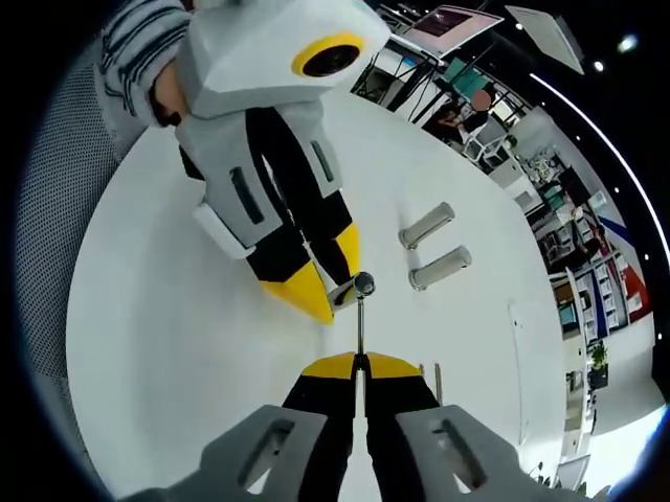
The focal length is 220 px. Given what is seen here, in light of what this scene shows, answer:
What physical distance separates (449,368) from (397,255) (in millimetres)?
137

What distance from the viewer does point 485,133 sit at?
1856 mm

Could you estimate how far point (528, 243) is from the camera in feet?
1.93

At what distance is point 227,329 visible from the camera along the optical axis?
0.408ft

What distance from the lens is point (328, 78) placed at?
0.08 metres

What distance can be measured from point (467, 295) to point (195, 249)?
0.30 metres

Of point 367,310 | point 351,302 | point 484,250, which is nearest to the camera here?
point 351,302

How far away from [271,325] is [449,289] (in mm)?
205

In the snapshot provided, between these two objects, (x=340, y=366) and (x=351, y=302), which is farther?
(x=351, y=302)

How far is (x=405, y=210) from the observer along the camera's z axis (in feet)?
0.88

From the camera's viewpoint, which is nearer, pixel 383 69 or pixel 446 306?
pixel 446 306

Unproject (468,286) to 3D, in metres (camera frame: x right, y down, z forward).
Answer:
(0.164, 0.041, 0.271)

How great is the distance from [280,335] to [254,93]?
0.14 m

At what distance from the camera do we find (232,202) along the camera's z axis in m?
0.08

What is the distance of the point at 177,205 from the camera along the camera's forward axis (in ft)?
0.45

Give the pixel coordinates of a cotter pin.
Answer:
(358, 323)

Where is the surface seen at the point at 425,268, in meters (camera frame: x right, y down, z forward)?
(0.076, 0.012, 0.211)

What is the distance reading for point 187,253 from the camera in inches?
5.09
